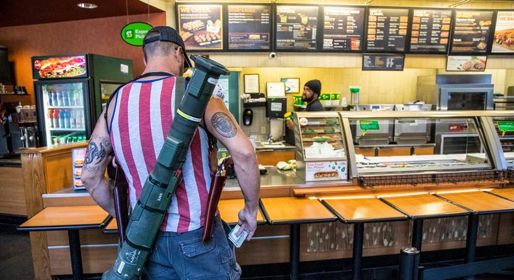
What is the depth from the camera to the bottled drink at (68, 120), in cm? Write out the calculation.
Edges: (67, 109), (67, 128)
True span across the view ~ 26.9 cm
Span in the image = 128 - 109 = 19 px
Focal length ~ 320 px
Depth = focal length * true span / span in the image = 320 * 26.9 / 19 = 453.1 cm
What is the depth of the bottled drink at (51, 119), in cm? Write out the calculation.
Edges: (51, 108), (51, 128)
True span across the view ~ 27.5 cm
Span in the image = 128 - 108 = 20 px
Depth = focal length * true span / span in the image = 320 * 27.5 / 20 = 440.0 cm
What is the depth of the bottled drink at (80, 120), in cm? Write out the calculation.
Edges: (79, 110), (80, 128)
True span across the view ~ 26.1 cm
Span in the image = sqrt((80 - 79)**2 + (128 - 110)**2) = 18 px
Depth = focal length * true span / span in the image = 320 * 26.1 / 18 = 464.0 cm
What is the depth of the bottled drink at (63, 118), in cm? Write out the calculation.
Edges: (62, 109), (62, 128)
True span across the view ~ 26.7 cm
Span in the image = 128 - 109 = 19 px
Depth = focal length * true span / span in the image = 320 * 26.7 / 19 = 449.7 cm
